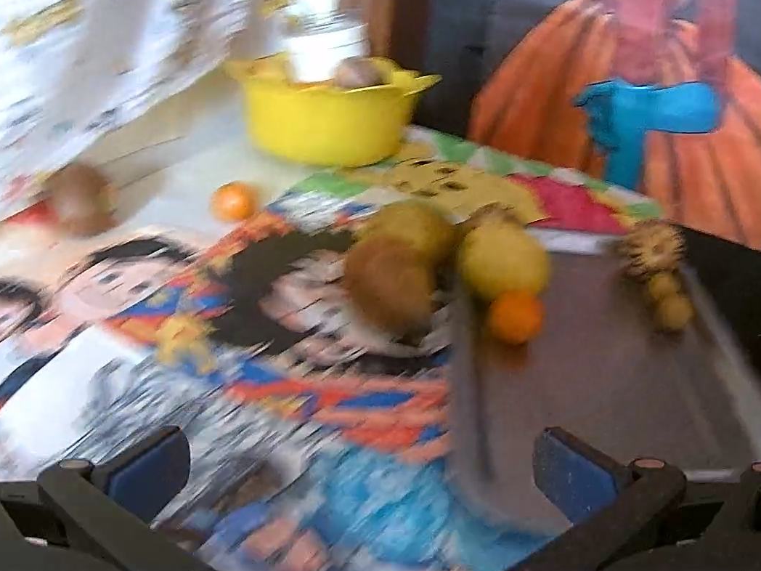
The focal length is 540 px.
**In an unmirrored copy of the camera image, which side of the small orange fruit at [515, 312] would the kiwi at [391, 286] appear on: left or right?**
Left

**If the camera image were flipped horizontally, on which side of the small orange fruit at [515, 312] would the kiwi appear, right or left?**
Right

